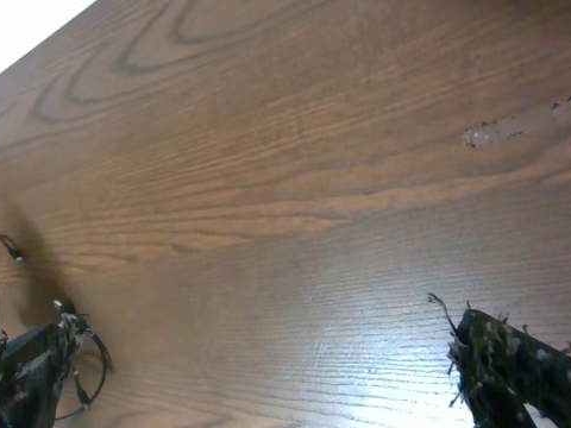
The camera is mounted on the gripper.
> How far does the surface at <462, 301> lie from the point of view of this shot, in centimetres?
30.5 cm
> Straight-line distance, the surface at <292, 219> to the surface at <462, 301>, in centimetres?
15.5 cm
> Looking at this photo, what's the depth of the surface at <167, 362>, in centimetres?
44.0 cm
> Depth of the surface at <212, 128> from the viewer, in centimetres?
40.5 cm
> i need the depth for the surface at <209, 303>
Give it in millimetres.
411 mm
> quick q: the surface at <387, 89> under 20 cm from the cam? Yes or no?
no
